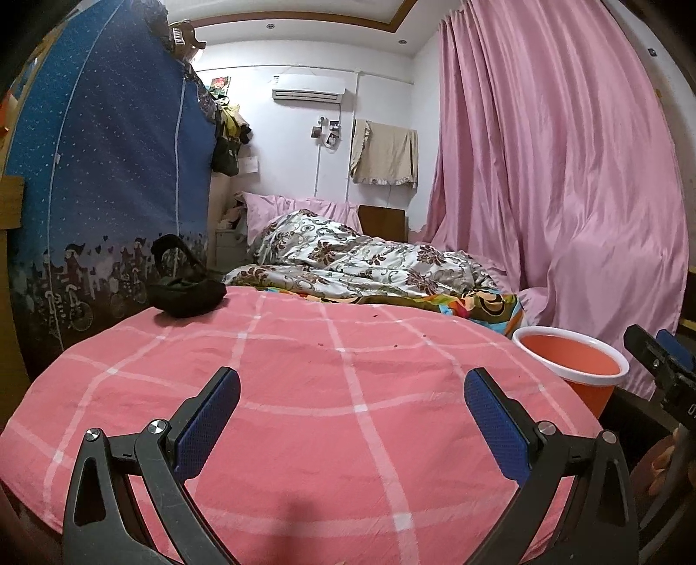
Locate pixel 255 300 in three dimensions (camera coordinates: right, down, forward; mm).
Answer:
(-158, 13, 434)

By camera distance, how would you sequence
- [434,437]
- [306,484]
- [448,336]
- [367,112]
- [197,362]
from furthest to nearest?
[367,112]
[448,336]
[197,362]
[434,437]
[306,484]

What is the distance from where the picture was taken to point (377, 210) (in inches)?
111.30

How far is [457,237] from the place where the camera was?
176.2 centimetres

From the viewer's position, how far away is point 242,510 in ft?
0.30

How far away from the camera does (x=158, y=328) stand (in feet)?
0.90

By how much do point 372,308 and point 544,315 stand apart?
71.3cm

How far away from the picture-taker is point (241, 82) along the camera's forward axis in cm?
222.9

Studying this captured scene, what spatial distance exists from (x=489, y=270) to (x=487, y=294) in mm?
391

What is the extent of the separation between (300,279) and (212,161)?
59.47 inches

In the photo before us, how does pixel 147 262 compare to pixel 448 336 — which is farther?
pixel 147 262

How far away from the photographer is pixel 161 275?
1.160 ft

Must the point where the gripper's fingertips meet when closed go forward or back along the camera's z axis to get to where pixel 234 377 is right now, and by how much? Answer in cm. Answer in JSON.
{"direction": "back", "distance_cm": 2.5}

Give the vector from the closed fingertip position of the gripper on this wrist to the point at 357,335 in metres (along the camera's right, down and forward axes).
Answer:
(0.010, 0.019, 0.204)

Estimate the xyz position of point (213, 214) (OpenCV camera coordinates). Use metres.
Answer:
(-1.179, -0.687, 2.041)

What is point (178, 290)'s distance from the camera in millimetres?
294

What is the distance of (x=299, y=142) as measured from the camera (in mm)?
2557

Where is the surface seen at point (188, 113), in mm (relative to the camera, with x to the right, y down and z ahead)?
(-936, -1044, 1074)

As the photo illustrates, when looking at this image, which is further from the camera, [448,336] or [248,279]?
[248,279]

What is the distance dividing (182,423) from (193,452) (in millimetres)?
10

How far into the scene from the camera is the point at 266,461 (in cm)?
12.9

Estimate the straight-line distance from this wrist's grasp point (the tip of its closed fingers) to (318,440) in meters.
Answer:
0.07

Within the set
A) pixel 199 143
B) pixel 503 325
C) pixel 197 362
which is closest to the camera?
pixel 197 362

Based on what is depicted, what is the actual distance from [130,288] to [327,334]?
934 mm

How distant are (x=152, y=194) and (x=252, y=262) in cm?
87.0

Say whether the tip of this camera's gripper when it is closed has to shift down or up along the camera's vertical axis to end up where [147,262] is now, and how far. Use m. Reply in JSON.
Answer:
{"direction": "up", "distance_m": 0.165}

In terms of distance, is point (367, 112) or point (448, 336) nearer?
point (448, 336)
